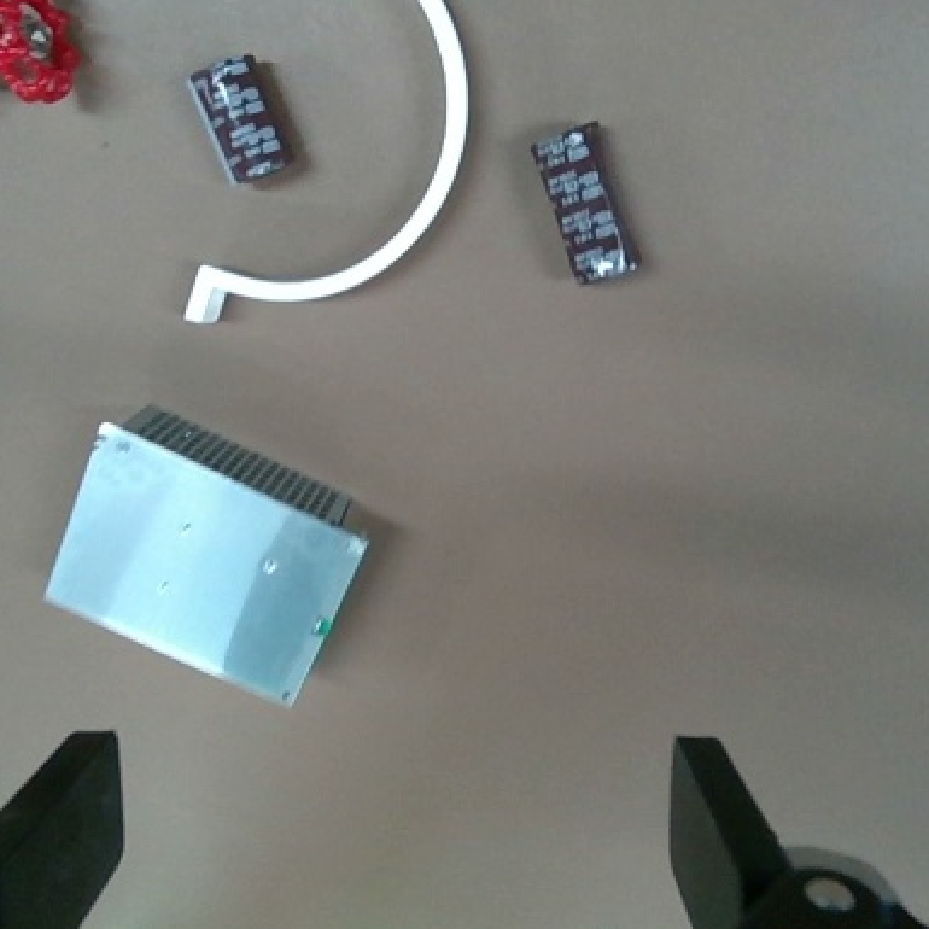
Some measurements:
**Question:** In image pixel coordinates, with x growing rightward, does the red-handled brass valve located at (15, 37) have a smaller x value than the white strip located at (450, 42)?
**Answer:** yes

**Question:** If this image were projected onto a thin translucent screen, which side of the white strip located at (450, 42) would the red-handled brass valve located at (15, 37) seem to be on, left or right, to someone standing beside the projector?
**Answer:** left

